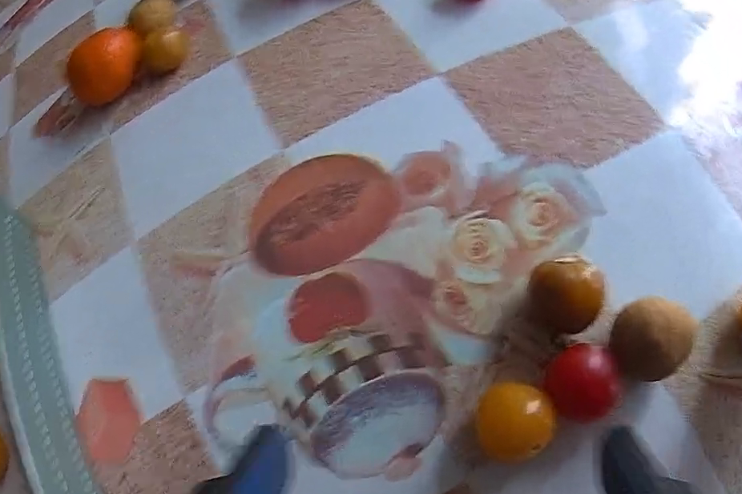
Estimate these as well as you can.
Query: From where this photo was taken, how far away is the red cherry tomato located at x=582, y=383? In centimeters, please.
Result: 12.5
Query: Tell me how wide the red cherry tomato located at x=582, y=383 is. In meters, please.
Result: 0.020
